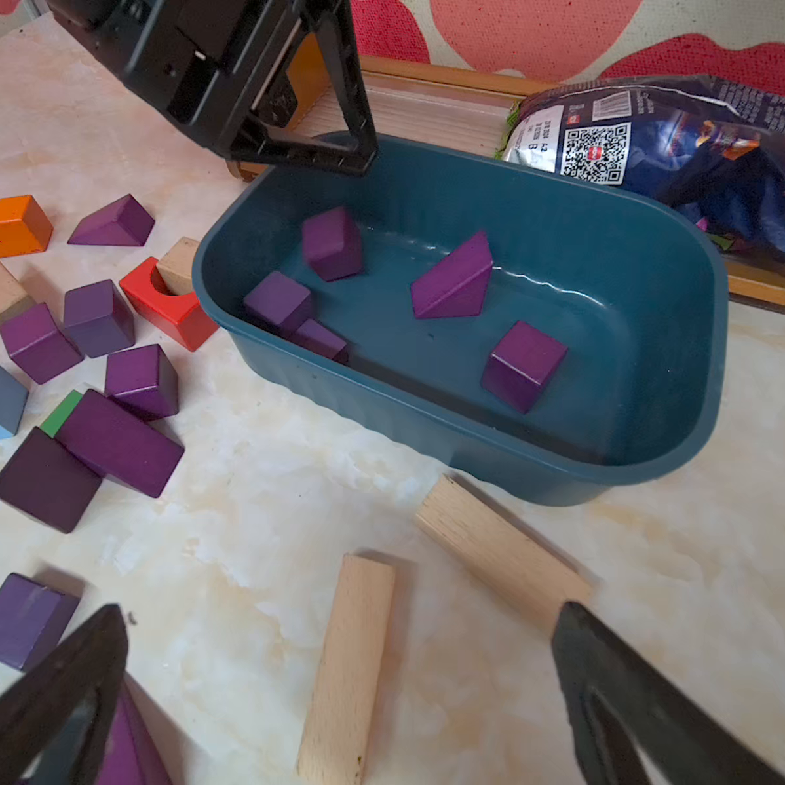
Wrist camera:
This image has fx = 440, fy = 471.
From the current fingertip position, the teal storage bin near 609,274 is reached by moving 6.3 inches to the right, 0.9 inches up and 7.8 inches forward.
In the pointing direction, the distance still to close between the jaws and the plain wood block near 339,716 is 1.3 inches.
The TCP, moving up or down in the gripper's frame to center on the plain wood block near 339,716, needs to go 3.8 inches down.
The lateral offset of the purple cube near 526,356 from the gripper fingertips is 3.8 inches to the right.
